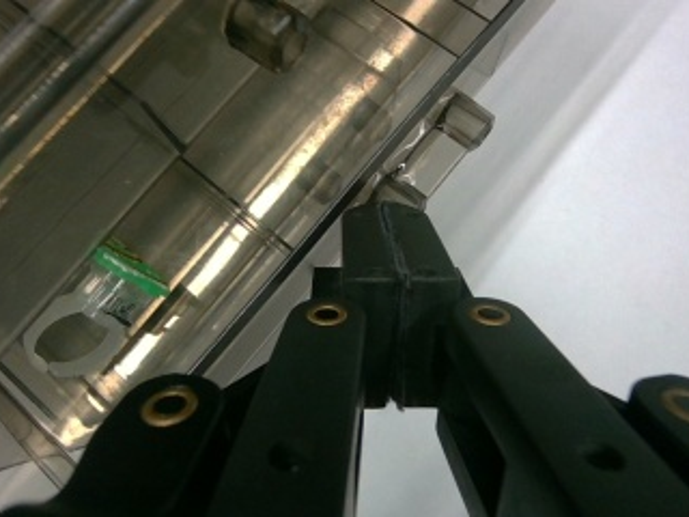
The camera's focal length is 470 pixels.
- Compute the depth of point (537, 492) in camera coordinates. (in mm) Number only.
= 51
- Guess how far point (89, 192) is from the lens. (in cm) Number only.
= 8.0
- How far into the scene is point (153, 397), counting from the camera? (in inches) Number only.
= 2.5
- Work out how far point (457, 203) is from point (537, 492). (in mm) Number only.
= 120
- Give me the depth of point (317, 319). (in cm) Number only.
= 7.7
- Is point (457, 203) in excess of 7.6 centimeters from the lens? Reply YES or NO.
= YES
